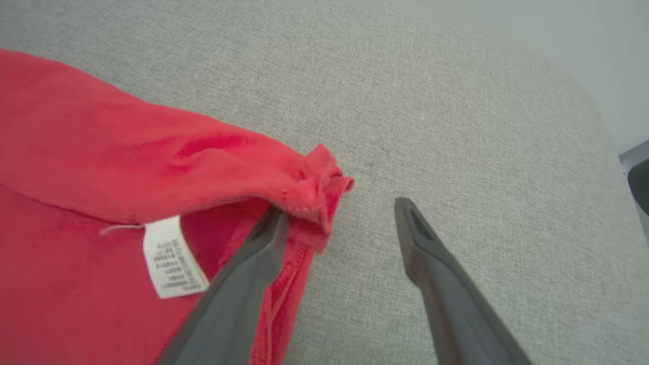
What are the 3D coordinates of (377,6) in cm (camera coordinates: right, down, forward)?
(5.6, -18.8, 28.2)

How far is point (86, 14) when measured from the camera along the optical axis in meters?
0.193

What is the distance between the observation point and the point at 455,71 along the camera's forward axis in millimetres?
248

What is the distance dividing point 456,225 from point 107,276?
0.629 feet

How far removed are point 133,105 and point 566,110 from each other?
0.379m

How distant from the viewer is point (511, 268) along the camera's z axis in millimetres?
169

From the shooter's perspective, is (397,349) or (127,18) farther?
(127,18)

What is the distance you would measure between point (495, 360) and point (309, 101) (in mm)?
175

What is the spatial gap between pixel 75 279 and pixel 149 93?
0.113 meters

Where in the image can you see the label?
(174, 259)

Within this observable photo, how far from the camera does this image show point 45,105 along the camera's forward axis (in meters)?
0.143

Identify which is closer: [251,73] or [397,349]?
[397,349]

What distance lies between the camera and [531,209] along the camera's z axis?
19.3 cm

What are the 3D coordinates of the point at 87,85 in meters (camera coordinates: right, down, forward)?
(-0.137, -0.056, 0.154)

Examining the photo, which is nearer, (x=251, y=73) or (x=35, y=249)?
(x=35, y=249)

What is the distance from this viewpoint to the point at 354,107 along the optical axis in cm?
19.9

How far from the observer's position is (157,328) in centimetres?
11.4

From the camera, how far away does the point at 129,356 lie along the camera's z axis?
0.112m
